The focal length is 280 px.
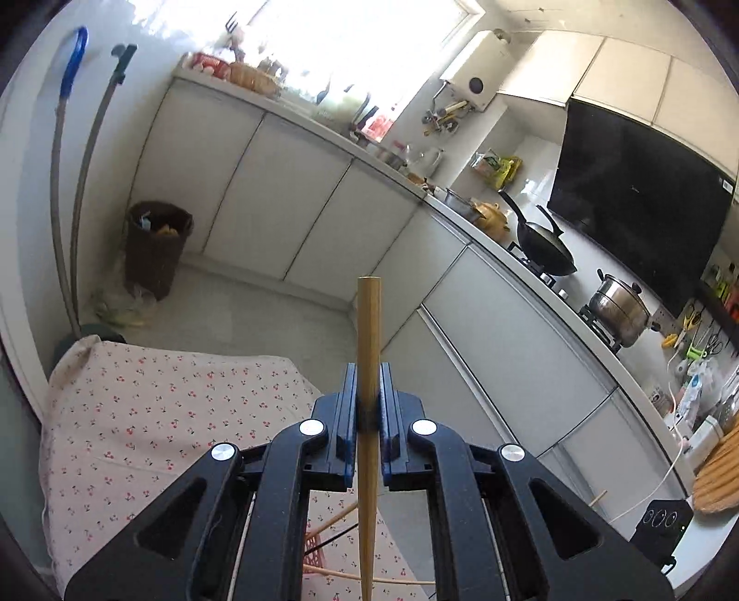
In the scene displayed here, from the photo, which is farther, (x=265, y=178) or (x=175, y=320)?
(x=265, y=178)

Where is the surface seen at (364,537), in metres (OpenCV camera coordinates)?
(-0.003, 0.114, 0.103)

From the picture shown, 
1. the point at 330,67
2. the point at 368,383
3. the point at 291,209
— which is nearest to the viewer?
the point at 368,383

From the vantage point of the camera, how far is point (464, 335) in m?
0.941

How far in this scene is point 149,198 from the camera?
809 mm

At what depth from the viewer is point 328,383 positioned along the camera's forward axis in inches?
42.57

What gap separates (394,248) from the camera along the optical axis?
4.456 ft

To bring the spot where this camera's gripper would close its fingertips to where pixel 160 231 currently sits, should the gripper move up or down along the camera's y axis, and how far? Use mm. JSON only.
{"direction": "up", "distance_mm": 278}

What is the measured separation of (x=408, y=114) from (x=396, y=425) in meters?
1.818

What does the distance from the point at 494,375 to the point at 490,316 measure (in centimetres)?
19.2

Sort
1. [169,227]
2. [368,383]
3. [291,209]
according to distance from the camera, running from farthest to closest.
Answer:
[291,209] > [169,227] > [368,383]

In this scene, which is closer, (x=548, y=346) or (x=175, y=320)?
(x=548, y=346)

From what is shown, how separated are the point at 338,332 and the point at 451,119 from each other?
1487 mm

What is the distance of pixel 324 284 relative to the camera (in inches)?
55.32

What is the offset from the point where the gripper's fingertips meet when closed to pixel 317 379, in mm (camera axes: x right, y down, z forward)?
(-203, 264, 931)

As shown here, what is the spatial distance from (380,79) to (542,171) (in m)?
1.112

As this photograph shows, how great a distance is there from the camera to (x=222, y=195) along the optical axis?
3.097 feet

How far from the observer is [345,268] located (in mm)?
1386

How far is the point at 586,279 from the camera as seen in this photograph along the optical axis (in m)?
1.055

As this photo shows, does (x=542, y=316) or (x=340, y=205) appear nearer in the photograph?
(x=542, y=316)

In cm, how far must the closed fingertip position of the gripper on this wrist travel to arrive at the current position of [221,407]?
47.0

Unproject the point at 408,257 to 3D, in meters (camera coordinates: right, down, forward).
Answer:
(0.172, -0.203, 1.270)

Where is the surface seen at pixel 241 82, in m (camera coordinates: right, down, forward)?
(-0.480, -0.822, 0.751)

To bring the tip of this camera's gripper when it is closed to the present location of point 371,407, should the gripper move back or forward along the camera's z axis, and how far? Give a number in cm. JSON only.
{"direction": "back", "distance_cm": 2.9}

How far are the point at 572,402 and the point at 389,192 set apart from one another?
1070mm

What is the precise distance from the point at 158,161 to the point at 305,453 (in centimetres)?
116.1

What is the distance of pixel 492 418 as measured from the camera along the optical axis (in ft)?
2.539
